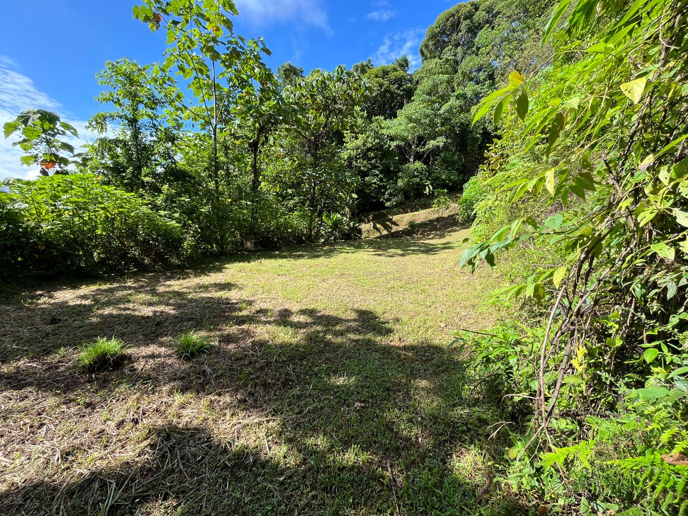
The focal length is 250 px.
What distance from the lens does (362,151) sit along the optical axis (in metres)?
12.4

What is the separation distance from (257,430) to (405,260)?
15.9 feet

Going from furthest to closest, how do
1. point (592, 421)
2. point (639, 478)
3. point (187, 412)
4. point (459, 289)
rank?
point (459, 289) > point (187, 412) > point (592, 421) > point (639, 478)

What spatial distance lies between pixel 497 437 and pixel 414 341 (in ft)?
3.38

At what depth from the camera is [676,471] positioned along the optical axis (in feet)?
2.10

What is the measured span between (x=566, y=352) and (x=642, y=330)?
479 millimetres

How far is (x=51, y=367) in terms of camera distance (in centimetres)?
178

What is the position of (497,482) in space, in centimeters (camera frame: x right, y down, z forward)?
(72, 105, 115)

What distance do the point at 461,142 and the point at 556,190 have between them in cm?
1615

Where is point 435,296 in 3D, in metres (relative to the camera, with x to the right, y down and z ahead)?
(1.28, 0.54, 3.43)

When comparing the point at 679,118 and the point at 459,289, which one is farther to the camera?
the point at 459,289

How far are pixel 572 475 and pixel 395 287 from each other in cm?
292

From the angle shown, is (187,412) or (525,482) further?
(187,412)

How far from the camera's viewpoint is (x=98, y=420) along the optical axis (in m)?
1.42

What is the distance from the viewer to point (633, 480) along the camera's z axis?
809 millimetres

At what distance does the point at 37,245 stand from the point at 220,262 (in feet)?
8.33

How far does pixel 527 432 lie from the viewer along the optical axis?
1.19 meters

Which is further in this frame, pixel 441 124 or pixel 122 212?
pixel 441 124

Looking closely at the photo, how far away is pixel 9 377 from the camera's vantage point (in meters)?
1.67

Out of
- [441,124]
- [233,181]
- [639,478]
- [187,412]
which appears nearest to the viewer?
[639,478]

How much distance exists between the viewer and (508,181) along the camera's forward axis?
2.38 metres

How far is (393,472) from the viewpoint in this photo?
1.24m

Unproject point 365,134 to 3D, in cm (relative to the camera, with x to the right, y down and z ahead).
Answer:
(106, -599, 1194)
